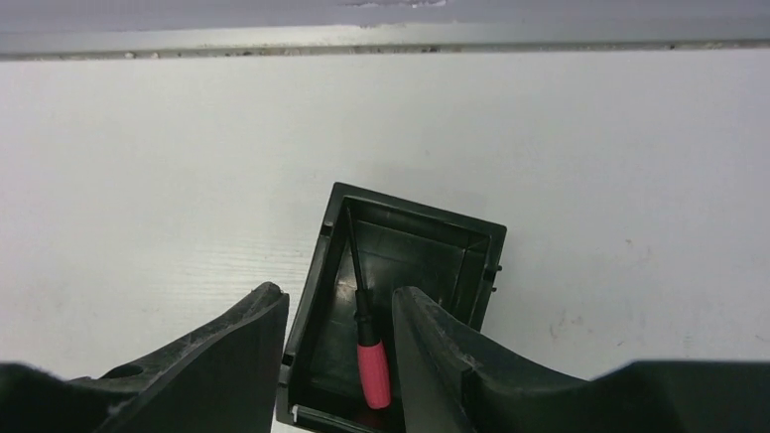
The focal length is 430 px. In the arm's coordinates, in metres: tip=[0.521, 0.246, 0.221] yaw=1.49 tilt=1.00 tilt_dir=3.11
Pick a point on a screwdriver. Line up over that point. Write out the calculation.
Screwdriver: at (374, 371)
Spot straight below the gripper: (359, 291)
Error right in the image: about 0.011 m
Error up in the image: about -0.059 m
Image right, in the arm's axes = (cos(yaw), sin(yaw)) = (cos(1.49), sin(1.49)) = (0.081, 0.997)
Image up, in the arm's axes = (-sin(yaw), cos(yaw)) = (-0.997, 0.081)
Move = error right * image right + error up * image up = 0.011 * (0.081, 0.997) + (-0.059) * (-0.997, 0.081) = (0.060, 0.006) m
Target = tip + move = (0.521, 0.246) + (0.060, 0.006) = (0.581, 0.252) m
Length of the move = sqrt(0.060^2 + 0.006^2) = 0.060 m
Lined up to begin with (within 0.02 m)? 0.060 >= 0.02, so no
